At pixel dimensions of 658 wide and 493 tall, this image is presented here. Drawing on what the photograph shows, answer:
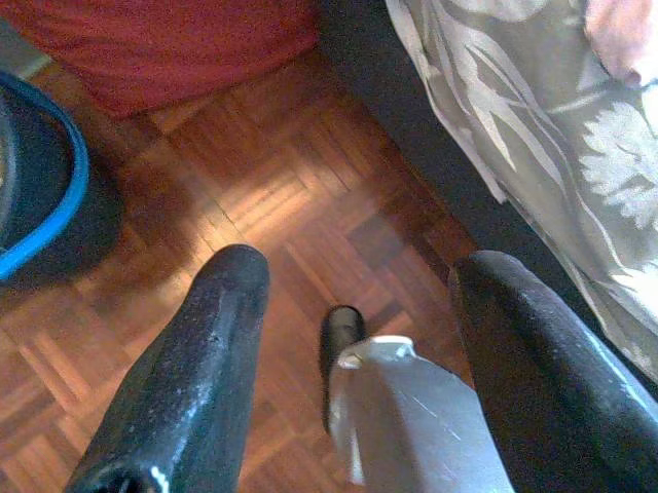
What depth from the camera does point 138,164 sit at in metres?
0.65

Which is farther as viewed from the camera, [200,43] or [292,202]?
[292,202]

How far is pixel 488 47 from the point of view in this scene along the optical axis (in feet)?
1.10

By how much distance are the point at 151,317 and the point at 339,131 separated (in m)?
0.41

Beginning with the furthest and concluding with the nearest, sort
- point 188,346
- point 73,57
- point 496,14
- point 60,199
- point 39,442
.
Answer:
point 39,442
point 73,57
point 60,199
point 496,14
point 188,346

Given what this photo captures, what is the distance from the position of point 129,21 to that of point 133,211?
0.29 meters

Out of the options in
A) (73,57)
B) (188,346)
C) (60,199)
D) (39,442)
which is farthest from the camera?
(39,442)

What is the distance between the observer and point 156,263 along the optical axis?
2.110ft

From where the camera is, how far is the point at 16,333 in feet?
2.07

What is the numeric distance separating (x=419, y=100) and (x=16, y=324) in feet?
2.20

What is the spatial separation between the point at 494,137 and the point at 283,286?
37.5 cm

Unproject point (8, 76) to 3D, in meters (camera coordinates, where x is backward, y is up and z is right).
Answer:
(-0.406, 0.166, -0.318)

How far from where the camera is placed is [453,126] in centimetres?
45.4

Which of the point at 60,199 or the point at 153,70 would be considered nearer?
the point at 60,199

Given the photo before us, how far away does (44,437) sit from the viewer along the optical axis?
2.037ft

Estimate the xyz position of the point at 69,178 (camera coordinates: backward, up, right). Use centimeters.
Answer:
(-42.0, 6.9, -26.8)

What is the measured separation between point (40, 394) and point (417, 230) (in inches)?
24.78

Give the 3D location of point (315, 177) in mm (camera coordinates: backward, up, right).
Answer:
(-655, 107, -27)

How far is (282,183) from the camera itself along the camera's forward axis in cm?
65.4

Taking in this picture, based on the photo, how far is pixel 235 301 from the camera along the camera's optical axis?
0.07 m

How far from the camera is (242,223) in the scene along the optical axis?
65.0 centimetres

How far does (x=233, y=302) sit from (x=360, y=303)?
58.2cm

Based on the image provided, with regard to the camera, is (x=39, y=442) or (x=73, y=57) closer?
(x=73, y=57)
